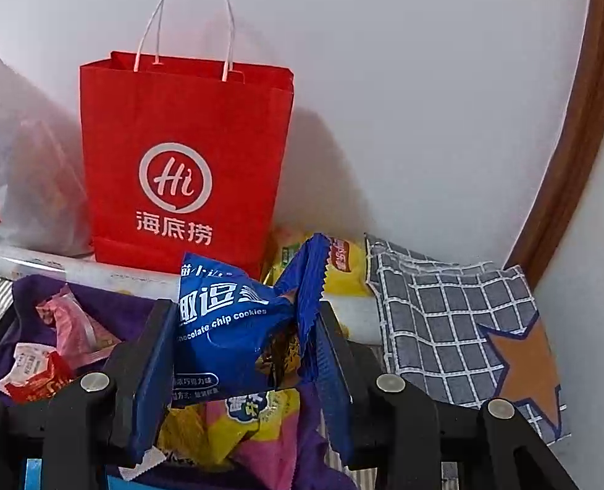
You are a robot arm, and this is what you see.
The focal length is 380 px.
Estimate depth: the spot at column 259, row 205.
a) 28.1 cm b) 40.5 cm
b) 40.5 cm
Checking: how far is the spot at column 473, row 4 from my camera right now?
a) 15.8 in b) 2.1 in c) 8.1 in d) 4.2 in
a) 15.8 in
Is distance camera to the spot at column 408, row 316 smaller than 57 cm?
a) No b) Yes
b) Yes
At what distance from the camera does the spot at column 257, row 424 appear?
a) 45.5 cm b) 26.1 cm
b) 26.1 cm
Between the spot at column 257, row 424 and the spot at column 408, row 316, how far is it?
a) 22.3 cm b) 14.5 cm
a) 22.3 cm
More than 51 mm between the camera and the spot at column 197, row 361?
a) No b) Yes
b) Yes
